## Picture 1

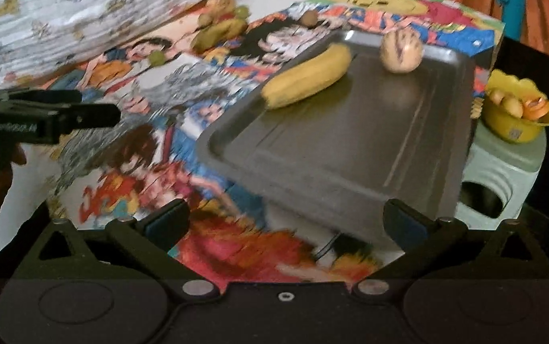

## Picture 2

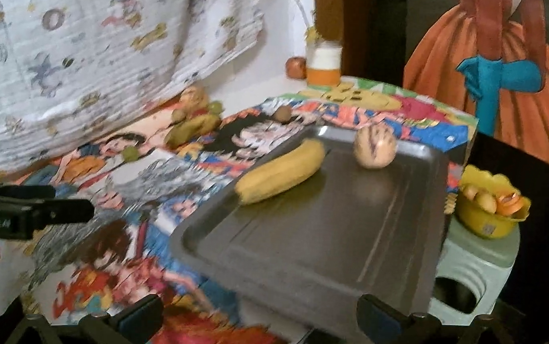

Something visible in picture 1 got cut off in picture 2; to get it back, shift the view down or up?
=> down
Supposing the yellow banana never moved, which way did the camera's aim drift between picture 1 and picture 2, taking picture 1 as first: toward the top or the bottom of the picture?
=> the top
